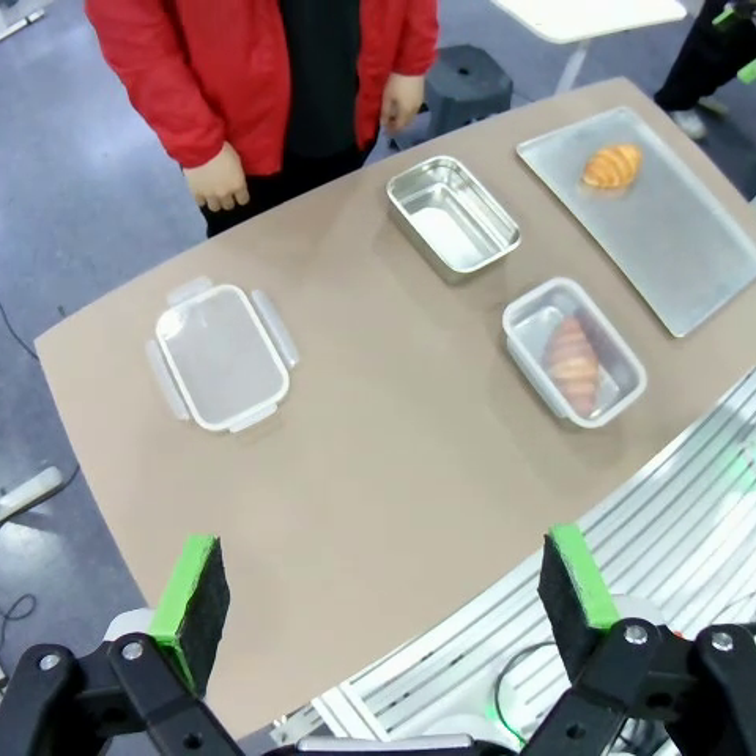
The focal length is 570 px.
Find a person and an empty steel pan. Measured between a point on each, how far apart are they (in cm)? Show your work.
Person: pixel (259, 62), depth ≈ 63.6 cm
Empty steel pan: pixel (452, 211), depth ≈ 82.8 cm
Offset in the image plane ≈ 30.3 cm
Depth offset = 82.8 - 63.6 = 19.2 cm
Distance = √(offset in the image plane² + depth offset²) = √(30.3² + 19.2²) = 35.9 cm
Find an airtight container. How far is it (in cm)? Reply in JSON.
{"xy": [574, 348], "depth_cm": 72.7}
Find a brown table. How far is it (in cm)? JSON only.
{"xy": [353, 473], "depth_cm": 68.4}
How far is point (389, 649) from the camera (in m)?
0.616
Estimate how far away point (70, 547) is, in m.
1.440
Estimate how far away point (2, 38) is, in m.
2.165
